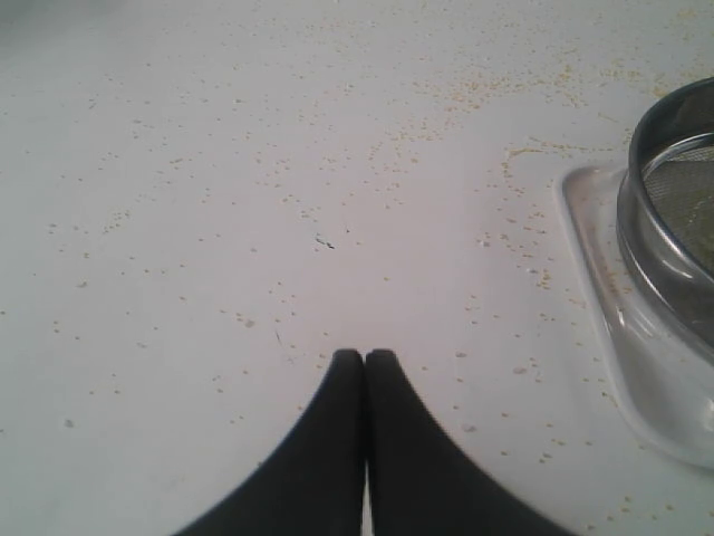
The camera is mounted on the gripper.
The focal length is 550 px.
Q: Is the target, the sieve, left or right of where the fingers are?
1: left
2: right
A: 2
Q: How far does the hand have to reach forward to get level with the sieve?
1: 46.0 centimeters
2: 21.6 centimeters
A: 2
